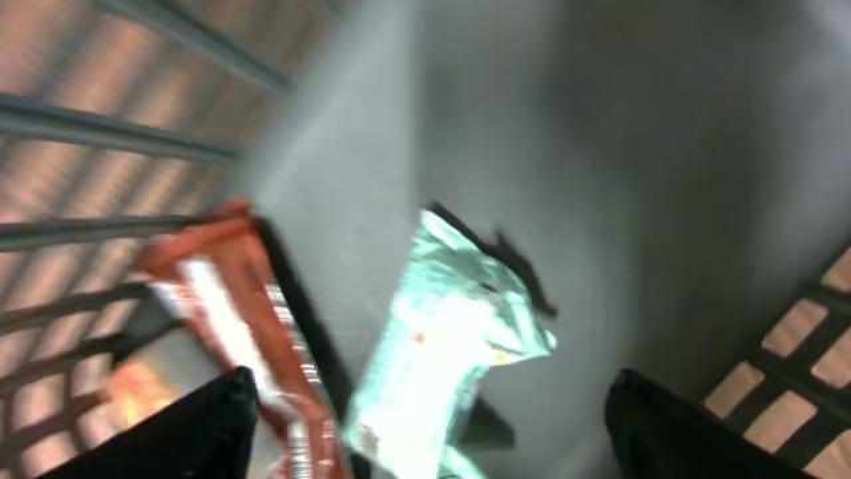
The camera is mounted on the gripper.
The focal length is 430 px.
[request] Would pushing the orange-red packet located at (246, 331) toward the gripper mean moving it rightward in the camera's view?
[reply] yes
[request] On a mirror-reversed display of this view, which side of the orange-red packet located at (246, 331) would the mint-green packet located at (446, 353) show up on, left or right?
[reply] left
